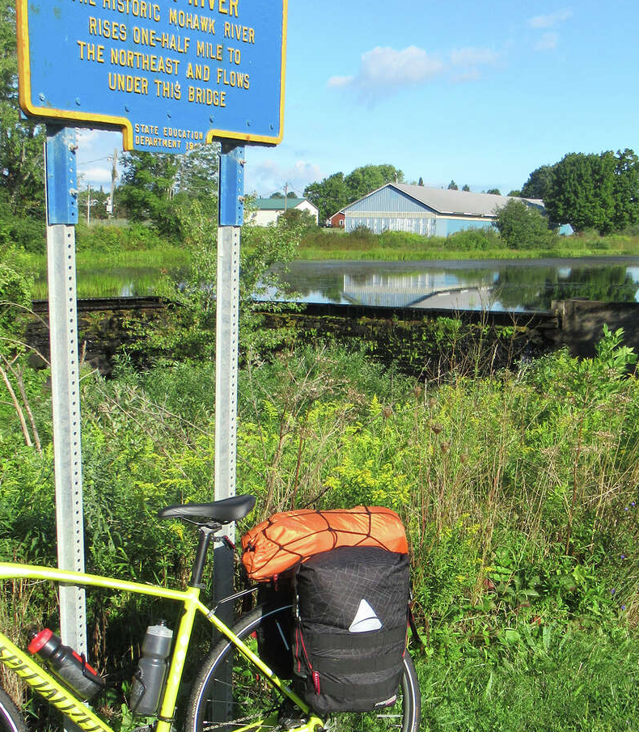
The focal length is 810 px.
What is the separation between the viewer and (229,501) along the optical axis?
8.69 ft

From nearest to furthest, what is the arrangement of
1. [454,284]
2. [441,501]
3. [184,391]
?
[441,501] → [184,391] → [454,284]

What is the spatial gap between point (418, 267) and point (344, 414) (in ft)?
125

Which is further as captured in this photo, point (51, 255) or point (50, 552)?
point (50, 552)

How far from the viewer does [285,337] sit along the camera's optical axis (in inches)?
581

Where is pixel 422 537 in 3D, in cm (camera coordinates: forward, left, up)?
(400, -51, -85)

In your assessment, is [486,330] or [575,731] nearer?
[575,731]

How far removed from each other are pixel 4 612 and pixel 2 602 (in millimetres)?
65

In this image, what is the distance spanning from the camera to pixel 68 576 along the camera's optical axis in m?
2.30

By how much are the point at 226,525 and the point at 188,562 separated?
27.2 inches

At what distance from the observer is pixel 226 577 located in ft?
9.41

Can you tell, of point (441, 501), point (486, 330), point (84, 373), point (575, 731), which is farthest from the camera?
point (486, 330)

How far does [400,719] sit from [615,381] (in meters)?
3.68

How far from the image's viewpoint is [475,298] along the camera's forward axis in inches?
793

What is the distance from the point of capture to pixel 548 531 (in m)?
4.45

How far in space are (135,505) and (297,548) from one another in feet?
3.86

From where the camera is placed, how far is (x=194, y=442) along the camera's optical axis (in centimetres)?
461

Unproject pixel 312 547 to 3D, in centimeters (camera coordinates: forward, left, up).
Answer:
(268, 2, -61)

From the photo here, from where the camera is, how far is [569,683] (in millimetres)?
3557

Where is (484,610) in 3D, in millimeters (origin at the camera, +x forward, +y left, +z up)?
(3969, -808, -1203)

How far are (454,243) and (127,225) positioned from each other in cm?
3788

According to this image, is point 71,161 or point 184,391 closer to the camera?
point 71,161

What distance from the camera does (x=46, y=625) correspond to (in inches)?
128
